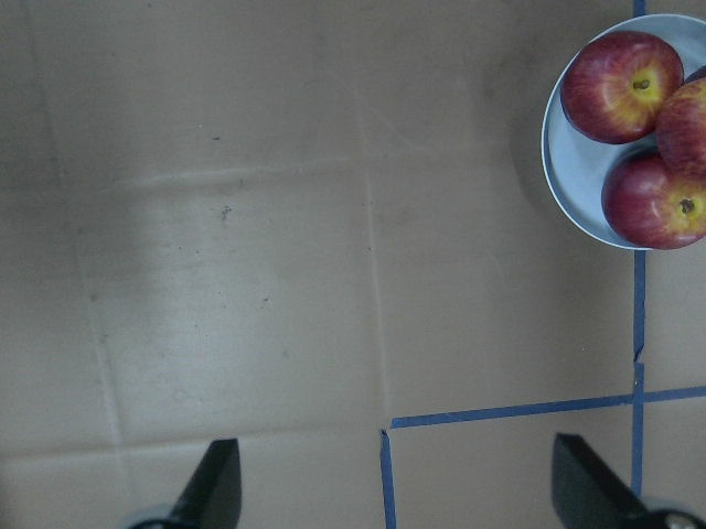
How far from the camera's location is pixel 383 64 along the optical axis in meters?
0.414

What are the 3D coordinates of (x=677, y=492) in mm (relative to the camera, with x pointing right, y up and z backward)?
(316, -221, -497)

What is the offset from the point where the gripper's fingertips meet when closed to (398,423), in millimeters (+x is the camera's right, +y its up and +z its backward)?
(29, -89, -315)

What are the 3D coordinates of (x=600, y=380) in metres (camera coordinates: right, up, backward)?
(0.227, -0.106, -0.472)

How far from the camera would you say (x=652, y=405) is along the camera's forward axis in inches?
18.80

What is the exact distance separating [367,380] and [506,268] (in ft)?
0.524

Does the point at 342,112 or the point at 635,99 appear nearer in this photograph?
the point at 635,99

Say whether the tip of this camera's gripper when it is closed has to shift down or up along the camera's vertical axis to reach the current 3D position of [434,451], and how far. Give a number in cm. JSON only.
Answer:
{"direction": "down", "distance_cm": 11.7}

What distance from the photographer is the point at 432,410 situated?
0.474 metres

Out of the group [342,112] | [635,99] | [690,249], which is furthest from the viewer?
[690,249]

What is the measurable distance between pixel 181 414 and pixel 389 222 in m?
0.259

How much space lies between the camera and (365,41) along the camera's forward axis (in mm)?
410

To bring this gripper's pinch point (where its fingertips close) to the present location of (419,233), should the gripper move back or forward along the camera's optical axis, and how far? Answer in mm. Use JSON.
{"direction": "forward", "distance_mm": 281}

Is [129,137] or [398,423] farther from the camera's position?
[398,423]

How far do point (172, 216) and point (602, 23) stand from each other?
0.387m

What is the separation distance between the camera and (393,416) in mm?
474

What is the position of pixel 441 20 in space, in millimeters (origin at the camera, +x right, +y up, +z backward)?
(70, 196, -408)

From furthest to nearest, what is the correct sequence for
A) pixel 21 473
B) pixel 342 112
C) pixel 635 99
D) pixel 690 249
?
pixel 21 473
pixel 690 249
pixel 342 112
pixel 635 99

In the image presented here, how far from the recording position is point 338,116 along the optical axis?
42.1 cm

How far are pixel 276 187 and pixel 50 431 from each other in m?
0.308

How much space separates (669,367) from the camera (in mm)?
471

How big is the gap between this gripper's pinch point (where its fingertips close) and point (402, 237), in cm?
29.4

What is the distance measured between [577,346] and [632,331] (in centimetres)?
5.1

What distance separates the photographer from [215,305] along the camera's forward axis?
0.450 m

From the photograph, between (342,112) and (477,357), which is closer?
(342,112)

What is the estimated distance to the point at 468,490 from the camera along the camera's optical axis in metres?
0.491

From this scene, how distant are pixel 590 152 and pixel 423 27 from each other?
17.2 cm
